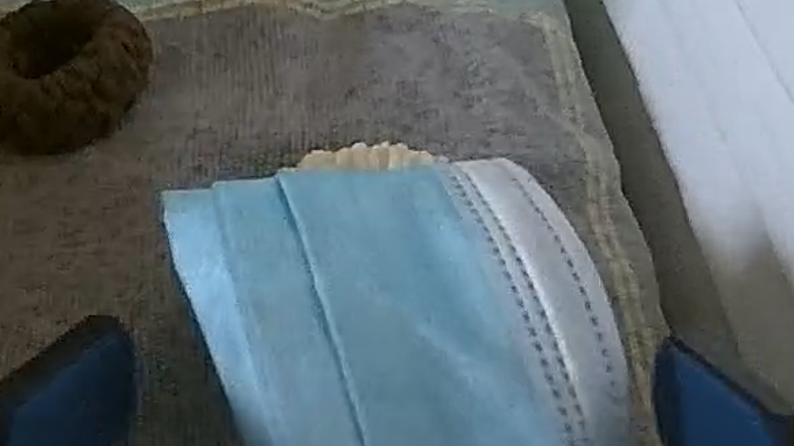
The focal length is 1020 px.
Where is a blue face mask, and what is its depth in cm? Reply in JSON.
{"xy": [411, 336], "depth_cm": 13.6}
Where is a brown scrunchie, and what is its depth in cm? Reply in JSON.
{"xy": [23, 71], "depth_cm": 21.6}
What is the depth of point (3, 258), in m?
0.18
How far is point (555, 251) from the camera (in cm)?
15.2
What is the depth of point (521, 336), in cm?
13.9
